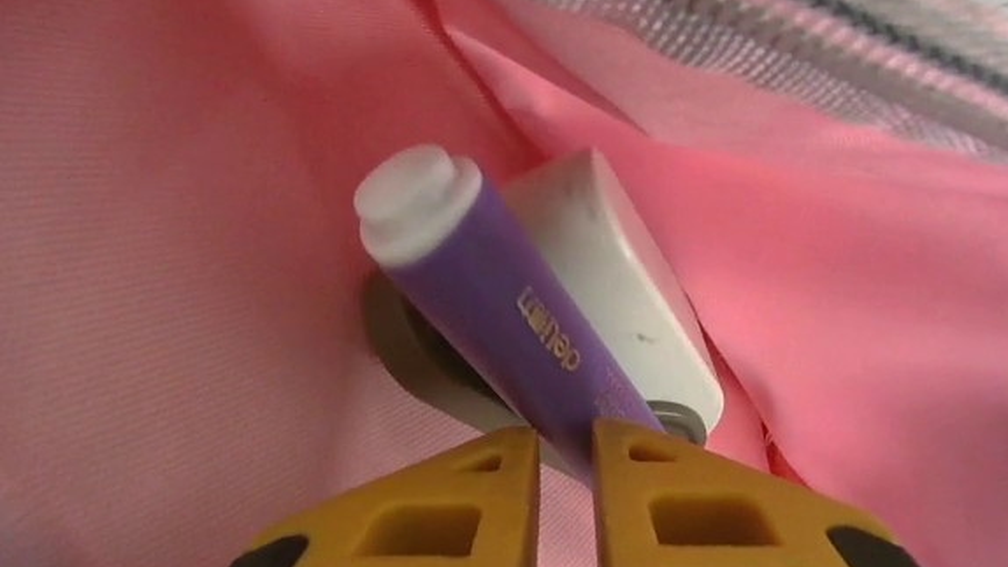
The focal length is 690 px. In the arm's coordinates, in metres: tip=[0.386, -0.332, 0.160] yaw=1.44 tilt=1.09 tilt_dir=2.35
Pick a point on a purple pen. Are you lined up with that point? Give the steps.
Purple pen: pixel (510, 313)
Spot straight below the gripper: (570, 462)
Gap right in the image ≈ -0.020 m
Gap up in the image ≈ 0.017 m
Image right, in the arm's axes = (cos(yaw), sin(yaw)) = (cos(1.44), sin(1.44)) = (0.130, 0.991)
Image up, in the arm's axes = (-sin(yaw), cos(yaw)) = (-0.991, 0.130)
Move = gap right × image right + gap up × image up = -0.020 × (0.130, 0.991) + 0.017 × (-0.991, 0.130) = (-0.019, -0.018) m
Goal = tip + move = (0.386, -0.332) + (-0.019, -0.018) = (0.367, -0.350) m
Distance to move = √((-0.019)² + (-0.018)²) = 0.026 m
Lined up (within 0.02 m)? 0.026 ≥ 0.02, so no
